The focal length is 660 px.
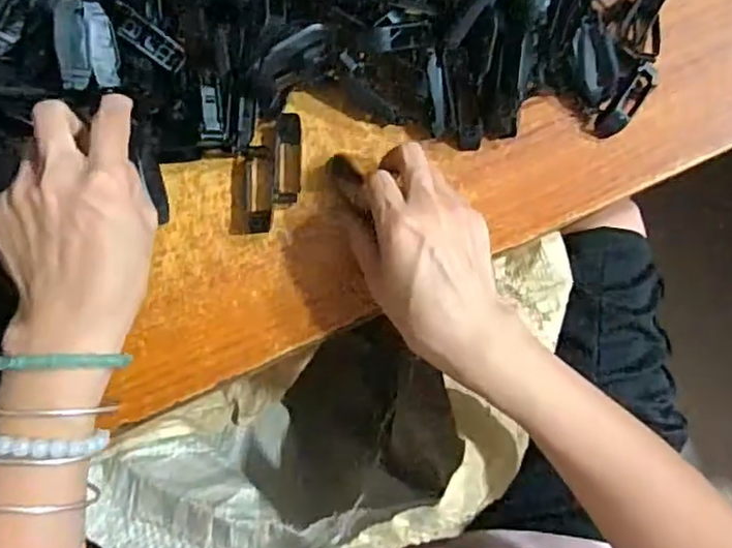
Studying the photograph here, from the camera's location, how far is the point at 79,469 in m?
0.356

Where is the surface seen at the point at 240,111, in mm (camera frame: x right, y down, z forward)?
(-77, -103, 408)

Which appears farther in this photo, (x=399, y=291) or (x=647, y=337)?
(x=647, y=337)

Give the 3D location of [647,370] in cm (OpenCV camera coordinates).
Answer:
(21.9, 7.1, 51.4)

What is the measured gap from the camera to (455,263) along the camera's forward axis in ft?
1.155

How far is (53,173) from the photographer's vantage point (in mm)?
320

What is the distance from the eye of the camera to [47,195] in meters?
0.320

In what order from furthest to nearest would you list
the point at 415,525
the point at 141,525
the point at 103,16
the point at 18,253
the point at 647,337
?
the point at 647,337 > the point at 141,525 > the point at 415,525 > the point at 103,16 > the point at 18,253

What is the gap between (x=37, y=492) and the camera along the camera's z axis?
344mm

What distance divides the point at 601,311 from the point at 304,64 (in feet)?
0.962

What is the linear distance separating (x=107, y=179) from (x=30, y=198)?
0.034 meters

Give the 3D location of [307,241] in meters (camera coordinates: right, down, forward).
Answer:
(-0.035, -0.023, 0.417)

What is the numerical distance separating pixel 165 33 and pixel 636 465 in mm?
354

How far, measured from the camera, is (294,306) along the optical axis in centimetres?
41.1

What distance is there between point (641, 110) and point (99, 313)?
0.346 m

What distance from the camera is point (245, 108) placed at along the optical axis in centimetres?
40.9

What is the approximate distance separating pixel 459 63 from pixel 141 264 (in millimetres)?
217

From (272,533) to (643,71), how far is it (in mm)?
376

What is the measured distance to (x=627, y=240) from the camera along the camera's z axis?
535mm

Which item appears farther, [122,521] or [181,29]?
[122,521]

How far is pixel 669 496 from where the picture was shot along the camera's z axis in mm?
340

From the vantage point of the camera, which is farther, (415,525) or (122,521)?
(122,521)

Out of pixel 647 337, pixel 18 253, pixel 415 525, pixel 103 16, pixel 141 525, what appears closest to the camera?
pixel 18 253
